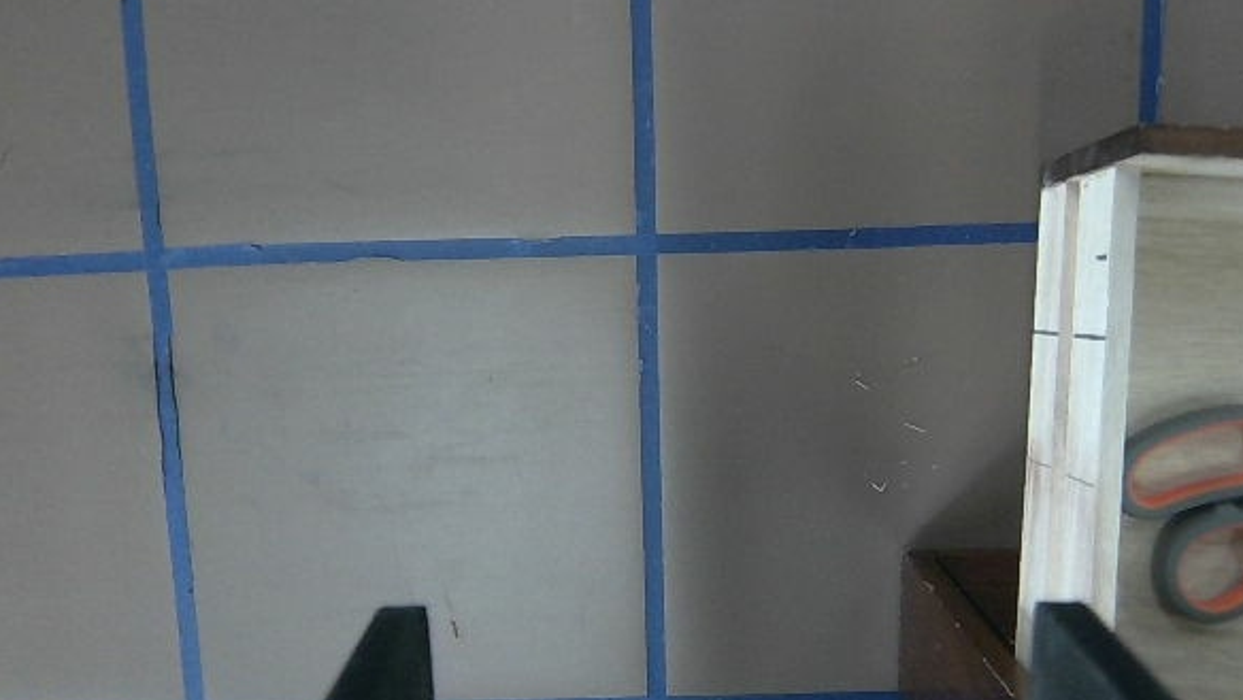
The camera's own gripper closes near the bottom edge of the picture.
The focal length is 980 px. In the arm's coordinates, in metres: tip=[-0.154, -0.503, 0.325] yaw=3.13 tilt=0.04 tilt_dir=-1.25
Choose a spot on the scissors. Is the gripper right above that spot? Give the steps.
Scissors: pixel (1218, 511)
Going straight down, the gripper lands at: (684, 416)
Gap right in the picture ≈ 0.201 m
Gap up in the picture ≈ -0.023 m
Picture right, in the arm's axes = (cos(yaw), sin(yaw)) = (cos(3.13), sin(3.13)) = (-1.000, 0.012)
Picture up, in the arm's axes = (-sin(yaw), cos(yaw)) = (-0.012, -1.000)
Move = gap right × picture right + gap up × picture up = 0.201 × (-1.000, 0.012) + (-0.023) × (-0.012, -1.000) = (-0.201, 0.025) m
Target = tip + move = (-0.154, -0.503) + (-0.201, 0.025) = (-0.355, -0.478) m
Distance to move = √((-0.201)² + 0.025²) = 0.203 m
Lined up (within 0.02 m)? 0.203 ≥ 0.02, so no
